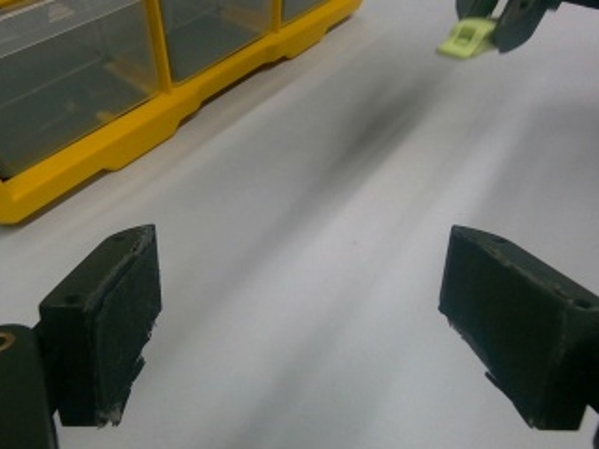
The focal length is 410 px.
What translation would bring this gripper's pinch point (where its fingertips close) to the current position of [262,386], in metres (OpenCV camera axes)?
(-0.017, 0.065, 0.066)

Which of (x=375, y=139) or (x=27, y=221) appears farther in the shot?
(x=375, y=139)

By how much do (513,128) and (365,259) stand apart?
18.1 cm

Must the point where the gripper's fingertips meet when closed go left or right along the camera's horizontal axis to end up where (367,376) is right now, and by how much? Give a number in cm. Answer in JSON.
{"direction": "right", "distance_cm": 3.1}

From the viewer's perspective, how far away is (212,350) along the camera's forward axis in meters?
0.188

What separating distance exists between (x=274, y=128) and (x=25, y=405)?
0.266 metres

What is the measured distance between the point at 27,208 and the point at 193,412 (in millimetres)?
144

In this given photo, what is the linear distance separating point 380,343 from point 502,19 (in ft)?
0.501

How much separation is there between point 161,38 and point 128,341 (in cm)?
21.9

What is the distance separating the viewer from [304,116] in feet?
1.009

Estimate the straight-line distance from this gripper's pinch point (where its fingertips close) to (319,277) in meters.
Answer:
0.108

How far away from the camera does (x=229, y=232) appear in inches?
9.15

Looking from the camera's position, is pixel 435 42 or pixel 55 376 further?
pixel 435 42

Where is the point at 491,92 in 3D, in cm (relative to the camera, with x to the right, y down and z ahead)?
(15.9, -11.0, 35.1)

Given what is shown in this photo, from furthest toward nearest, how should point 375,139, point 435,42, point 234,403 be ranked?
point 435,42
point 375,139
point 234,403

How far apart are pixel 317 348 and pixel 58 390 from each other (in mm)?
143

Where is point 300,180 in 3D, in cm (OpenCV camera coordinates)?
(0.0, -2.8, 26.4)

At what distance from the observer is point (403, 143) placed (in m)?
0.298

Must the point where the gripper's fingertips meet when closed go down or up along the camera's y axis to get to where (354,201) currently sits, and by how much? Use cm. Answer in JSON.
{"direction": "up", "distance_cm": 2.2}

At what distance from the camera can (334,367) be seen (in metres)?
0.189

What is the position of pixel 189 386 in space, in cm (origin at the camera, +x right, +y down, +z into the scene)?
(-4.9, 7.2, 17.6)

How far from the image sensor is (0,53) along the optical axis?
167 mm

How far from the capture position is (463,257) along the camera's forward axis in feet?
0.313

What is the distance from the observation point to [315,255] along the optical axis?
0.748 ft

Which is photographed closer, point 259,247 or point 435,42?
point 259,247

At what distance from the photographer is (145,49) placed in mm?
238

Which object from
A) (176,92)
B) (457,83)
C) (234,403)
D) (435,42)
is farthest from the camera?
(435,42)
